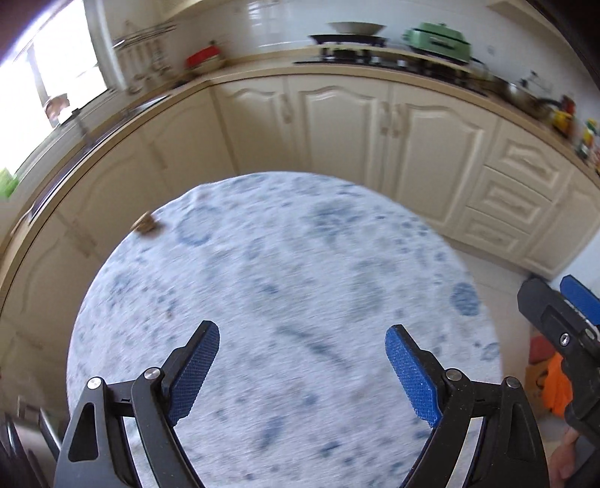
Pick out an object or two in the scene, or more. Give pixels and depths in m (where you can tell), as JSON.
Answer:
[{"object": "small crumpled brown scrap", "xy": [145, 224], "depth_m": 0.312}, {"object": "green pot", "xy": [437, 39]}, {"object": "round table", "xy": [284, 293], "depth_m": 0.239}]

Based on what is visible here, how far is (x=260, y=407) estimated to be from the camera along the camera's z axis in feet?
0.562

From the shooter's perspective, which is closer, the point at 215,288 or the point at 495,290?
the point at 215,288

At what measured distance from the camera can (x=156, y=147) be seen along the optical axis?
2.421 ft

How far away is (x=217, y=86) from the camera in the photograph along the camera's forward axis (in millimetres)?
834

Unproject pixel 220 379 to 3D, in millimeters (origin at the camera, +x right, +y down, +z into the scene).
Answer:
(-73, 107, 186)

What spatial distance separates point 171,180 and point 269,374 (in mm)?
996

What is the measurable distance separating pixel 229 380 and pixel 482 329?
0.269 m

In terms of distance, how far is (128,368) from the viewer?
191mm

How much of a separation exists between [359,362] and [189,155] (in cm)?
109.4

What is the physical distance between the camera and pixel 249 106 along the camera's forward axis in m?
0.891

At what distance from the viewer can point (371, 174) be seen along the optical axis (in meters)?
0.970

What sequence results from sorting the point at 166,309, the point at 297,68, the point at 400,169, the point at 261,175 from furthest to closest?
the point at 400,169
the point at 297,68
the point at 261,175
the point at 166,309

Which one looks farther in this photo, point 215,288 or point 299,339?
point 215,288

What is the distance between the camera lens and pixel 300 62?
0.708 m

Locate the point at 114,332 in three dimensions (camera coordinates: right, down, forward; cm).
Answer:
(-23.5, 8.9, 21.7)

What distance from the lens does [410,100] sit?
607 millimetres

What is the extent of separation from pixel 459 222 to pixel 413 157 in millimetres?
413
